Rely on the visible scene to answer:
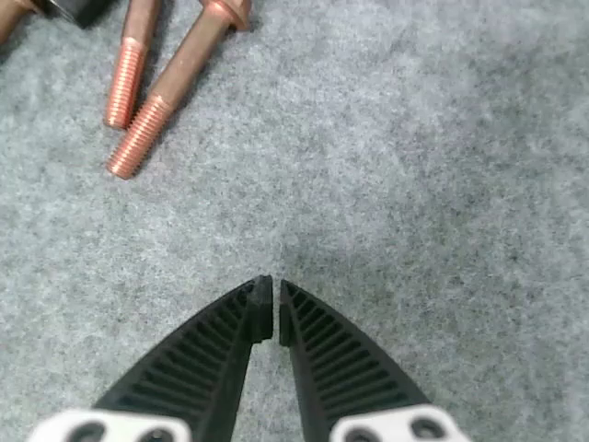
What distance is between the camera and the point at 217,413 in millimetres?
83

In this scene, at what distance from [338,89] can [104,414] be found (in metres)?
0.119

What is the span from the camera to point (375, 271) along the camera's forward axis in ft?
0.458

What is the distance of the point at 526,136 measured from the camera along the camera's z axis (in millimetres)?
143

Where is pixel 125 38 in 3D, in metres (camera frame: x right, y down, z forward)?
(-0.060, -0.062, 0.141)

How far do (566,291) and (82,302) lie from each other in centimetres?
16.2

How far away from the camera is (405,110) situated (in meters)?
0.145

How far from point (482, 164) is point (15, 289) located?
166 mm

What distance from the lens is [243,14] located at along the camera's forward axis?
0.139m

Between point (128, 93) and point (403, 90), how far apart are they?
95 millimetres

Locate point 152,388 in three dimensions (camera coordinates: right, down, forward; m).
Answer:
(-0.030, 0.033, 0.083)

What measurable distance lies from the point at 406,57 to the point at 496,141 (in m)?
0.043

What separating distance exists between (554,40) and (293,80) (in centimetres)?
9.3

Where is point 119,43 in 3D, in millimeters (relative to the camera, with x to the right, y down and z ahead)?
(-67, -65, 152)

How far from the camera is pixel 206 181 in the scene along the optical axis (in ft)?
0.476

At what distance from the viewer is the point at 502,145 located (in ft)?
0.469

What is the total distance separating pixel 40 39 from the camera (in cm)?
15.3

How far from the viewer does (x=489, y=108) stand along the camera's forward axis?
0.144 m
